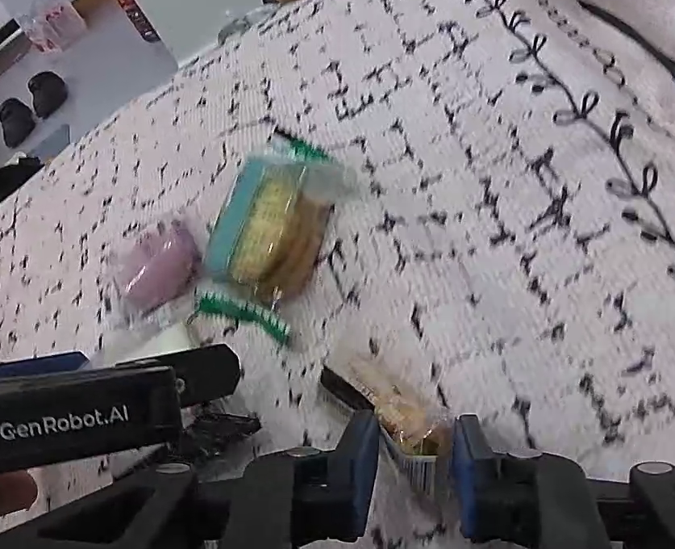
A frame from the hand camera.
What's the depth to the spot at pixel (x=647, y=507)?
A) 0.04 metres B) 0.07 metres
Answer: B)
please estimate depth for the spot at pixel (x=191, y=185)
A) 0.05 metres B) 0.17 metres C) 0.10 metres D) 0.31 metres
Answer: D)
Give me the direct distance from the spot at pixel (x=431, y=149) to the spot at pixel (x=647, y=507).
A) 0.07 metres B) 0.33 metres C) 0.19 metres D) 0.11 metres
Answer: C)
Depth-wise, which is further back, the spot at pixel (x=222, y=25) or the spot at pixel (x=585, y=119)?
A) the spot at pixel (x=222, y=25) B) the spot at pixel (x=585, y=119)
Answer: A)
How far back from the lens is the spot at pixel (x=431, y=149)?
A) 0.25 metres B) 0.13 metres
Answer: A)
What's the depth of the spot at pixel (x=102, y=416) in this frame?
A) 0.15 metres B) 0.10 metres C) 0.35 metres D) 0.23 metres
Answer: A)
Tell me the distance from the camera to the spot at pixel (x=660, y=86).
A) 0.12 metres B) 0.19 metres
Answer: B)
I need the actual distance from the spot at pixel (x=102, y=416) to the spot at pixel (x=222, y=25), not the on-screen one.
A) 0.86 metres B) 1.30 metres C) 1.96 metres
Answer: B)
